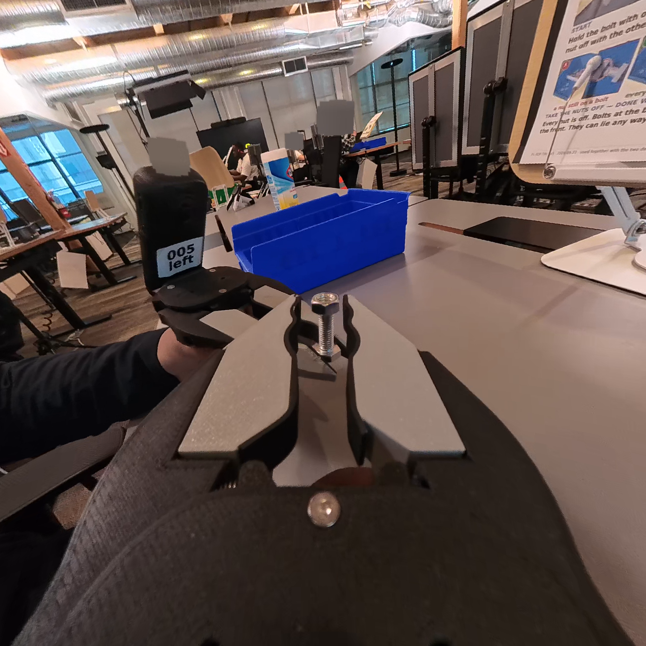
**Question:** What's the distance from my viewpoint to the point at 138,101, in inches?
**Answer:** The camera sees the point at 138,101 at a depth of 51.2 inches.

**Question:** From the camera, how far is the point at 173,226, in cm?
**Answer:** Seen from the camera, the point at 173,226 lies at a depth of 19.8 centimetres.

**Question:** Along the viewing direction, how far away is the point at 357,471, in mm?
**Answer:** The point at 357,471 sits 188 millimetres from the camera.

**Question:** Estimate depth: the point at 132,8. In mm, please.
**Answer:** The point at 132,8 sits 2906 millimetres from the camera.

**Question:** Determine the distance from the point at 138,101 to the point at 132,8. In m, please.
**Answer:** In the real scene, the point at 138,101 and the point at 132,8 are separated by 3.043 metres, point to point.

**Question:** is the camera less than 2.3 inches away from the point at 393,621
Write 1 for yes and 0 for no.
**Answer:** 1

